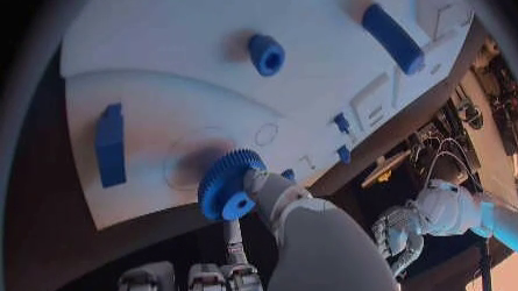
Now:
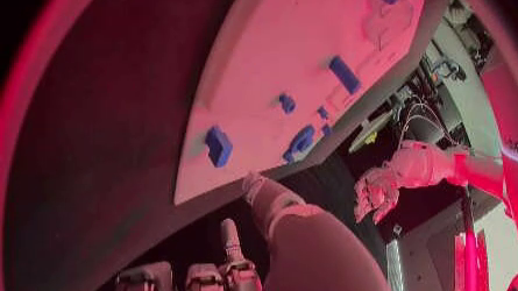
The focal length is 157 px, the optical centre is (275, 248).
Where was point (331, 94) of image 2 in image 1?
[357, 97]
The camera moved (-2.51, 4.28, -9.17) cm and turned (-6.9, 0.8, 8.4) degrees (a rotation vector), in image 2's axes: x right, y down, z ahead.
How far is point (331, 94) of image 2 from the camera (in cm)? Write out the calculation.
Match in image 1: (357, 97)
Lens distortion: too large to triangulate
Estimated depth ≈ 20.1 cm
